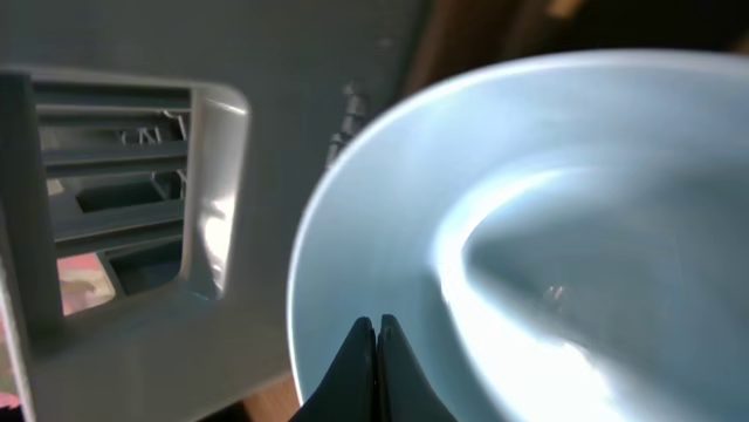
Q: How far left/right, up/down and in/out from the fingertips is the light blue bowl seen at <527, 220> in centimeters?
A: Right: 3.9 centimetres, then up: 2.9 centimetres, then forward: 1.3 centimetres.
